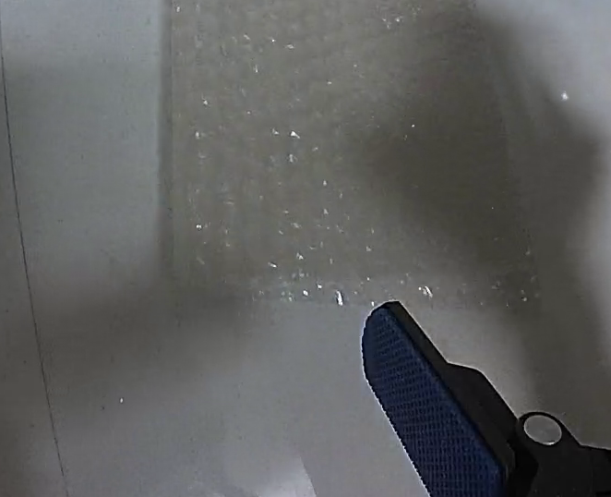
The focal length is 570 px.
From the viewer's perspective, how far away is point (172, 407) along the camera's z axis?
0.178m

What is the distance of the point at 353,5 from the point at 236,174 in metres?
0.108

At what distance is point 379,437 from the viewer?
0.207 m

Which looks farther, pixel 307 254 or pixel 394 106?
pixel 394 106

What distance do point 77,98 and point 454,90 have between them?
0.174 metres

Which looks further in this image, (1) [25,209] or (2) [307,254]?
(2) [307,254]

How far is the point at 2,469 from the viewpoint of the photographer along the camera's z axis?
5.94 inches

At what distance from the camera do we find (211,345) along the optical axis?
0.188 meters

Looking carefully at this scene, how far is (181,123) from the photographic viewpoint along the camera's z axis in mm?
200

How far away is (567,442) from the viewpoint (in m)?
0.078

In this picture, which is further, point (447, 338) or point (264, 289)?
point (447, 338)

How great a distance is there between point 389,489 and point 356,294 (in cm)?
7.7

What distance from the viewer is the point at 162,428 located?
17.6 centimetres

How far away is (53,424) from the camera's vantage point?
0.529ft

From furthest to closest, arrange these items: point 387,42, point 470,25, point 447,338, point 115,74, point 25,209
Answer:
1. point 470,25
2. point 387,42
3. point 447,338
4. point 115,74
5. point 25,209

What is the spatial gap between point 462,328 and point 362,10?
14.8cm

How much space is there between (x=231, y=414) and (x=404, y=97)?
15.2 cm

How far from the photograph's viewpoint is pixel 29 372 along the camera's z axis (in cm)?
16.1

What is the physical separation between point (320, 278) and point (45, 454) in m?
0.113

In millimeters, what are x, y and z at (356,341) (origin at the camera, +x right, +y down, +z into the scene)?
(20, 34, 211)

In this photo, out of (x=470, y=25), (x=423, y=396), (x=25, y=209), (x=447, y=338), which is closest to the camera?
(x=423, y=396)

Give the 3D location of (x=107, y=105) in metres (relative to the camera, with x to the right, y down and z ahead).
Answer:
(-0.071, -0.051, 0.191)

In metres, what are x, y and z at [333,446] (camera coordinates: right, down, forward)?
(0.014, 0.071, 0.199)
